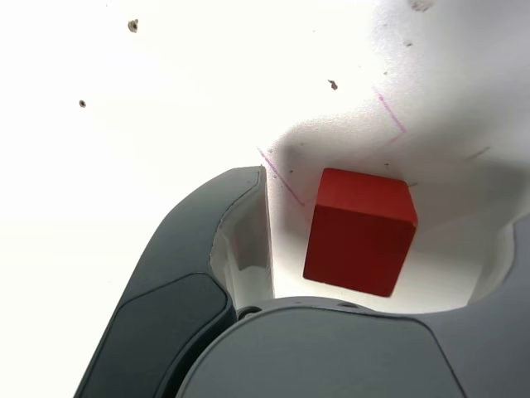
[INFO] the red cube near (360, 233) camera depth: 13.1 centimeters
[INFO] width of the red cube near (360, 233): 3.9 centimeters
